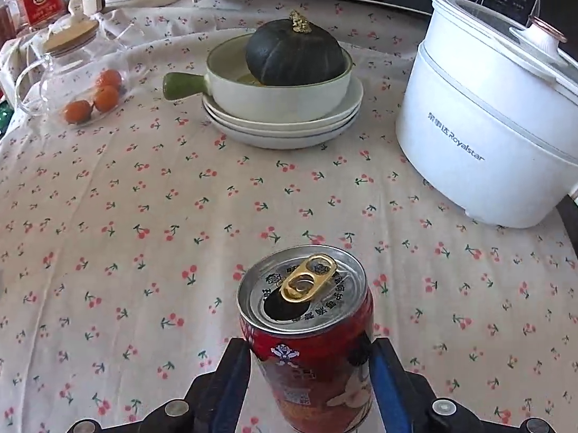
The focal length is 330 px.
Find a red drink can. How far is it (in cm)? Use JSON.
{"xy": [304, 303], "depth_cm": 11.5}
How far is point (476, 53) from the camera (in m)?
0.187
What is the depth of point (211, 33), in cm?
36.7
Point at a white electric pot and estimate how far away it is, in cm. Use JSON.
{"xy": [500, 120], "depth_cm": 20.8}
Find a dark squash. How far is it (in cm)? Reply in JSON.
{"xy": [292, 51], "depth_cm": 25.5}
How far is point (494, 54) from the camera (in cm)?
17.4
